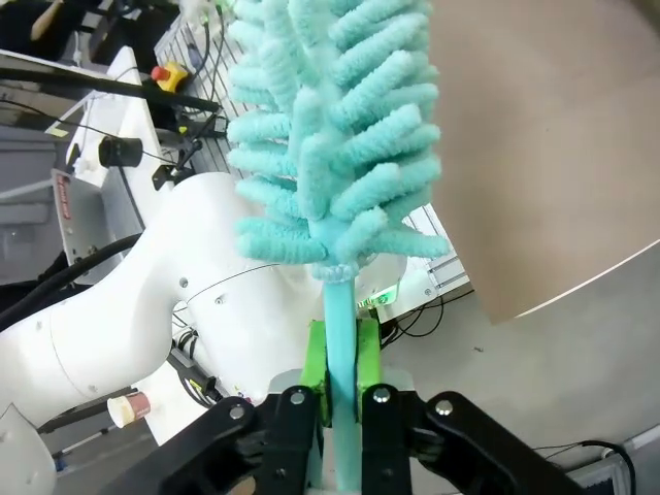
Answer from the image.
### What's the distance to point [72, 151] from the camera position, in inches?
~44.0 in

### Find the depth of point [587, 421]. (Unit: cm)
~104.8 cm

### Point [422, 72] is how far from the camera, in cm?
~9.5 cm

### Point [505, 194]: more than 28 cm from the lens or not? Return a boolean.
true

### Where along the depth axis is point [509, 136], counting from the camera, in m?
~0.403 m

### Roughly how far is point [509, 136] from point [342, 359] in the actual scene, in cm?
~40.0 cm

